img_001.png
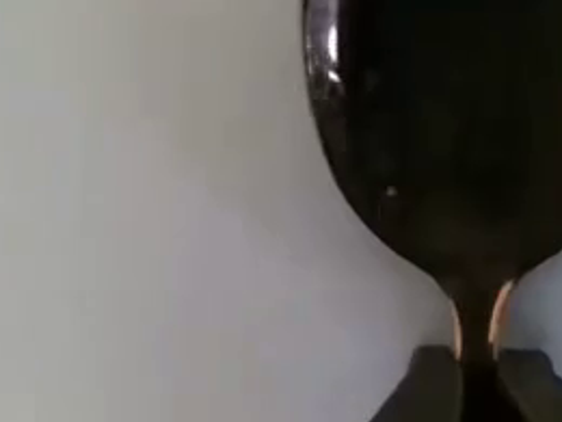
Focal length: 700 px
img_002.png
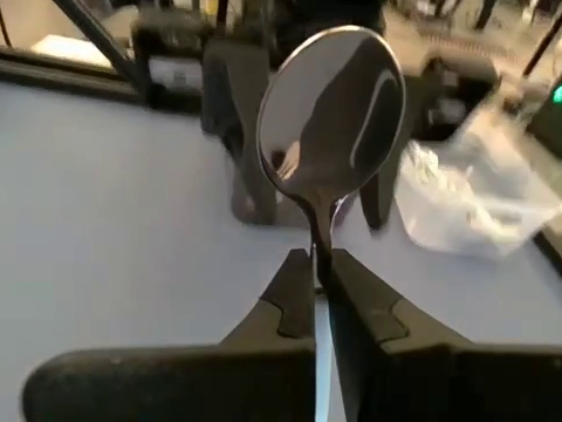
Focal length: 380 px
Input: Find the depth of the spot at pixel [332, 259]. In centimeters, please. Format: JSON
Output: {"estimate_cm": 9.8}
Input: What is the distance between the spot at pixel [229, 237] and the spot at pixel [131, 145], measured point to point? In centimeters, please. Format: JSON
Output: {"estimate_cm": 18.0}
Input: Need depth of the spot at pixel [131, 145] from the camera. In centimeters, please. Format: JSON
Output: {"estimate_cm": 44.8}
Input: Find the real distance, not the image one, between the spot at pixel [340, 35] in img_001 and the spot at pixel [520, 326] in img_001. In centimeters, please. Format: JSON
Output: {"estimate_cm": 4.9}
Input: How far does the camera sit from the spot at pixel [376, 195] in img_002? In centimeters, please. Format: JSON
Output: {"estimate_cm": 17.6}
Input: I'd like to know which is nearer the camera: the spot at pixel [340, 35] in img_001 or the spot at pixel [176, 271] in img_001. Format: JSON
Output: {"estimate": "spot at pixel [340, 35] in img_001"}
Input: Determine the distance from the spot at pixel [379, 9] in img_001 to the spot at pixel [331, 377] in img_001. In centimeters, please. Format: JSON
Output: {"estimate_cm": 5.7}
